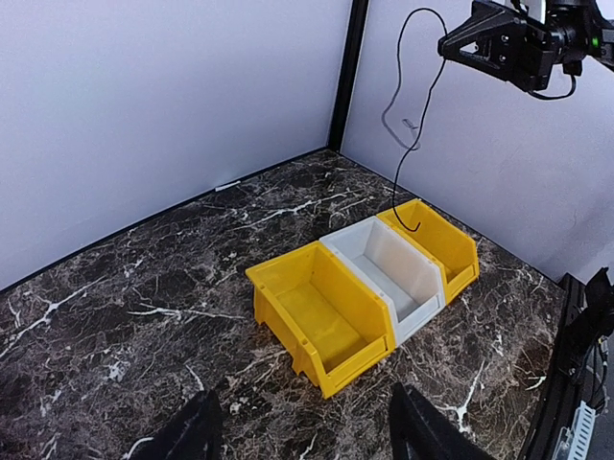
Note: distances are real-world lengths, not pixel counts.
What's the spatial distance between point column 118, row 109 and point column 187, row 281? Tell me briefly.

Straight line: 298 millimetres.

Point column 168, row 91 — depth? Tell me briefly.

Somewhere near 500 millimetres.

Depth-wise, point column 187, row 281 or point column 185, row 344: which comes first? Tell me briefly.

Point column 185, row 344 is closer to the camera.

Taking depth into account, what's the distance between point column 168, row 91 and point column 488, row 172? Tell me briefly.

About 692 millimetres, straight-line.

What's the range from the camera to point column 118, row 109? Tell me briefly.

Approximately 449 millimetres.

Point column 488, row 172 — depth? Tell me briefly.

Its depth is about 668 millimetres.

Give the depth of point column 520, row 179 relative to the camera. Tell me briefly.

Estimated at 617 millimetres.

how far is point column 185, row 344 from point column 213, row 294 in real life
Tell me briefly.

It's about 92 millimetres.

